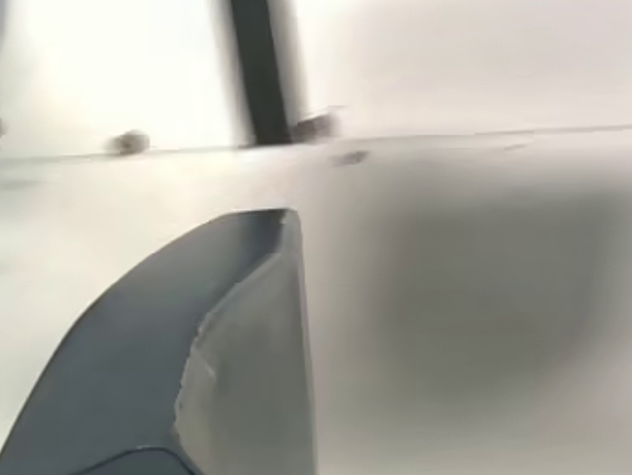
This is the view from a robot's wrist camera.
Input: Estimate how far the spot at pixel <429, 204> lies from the spot at pixel <442, 283> in the physical scene. Tell me briefly.
Output: I get 3.2 centimeters.
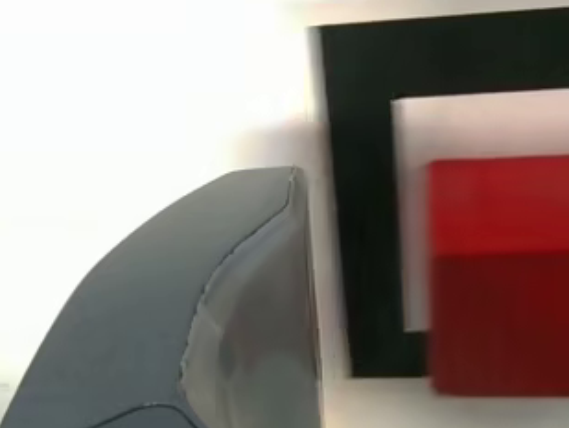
Input: Estimate how far the spot at pixel <359, 237> lies from the spot at pixel <186, 35> in the physical scene. Tell me briefly.
Output: I get 6.7 centimeters.
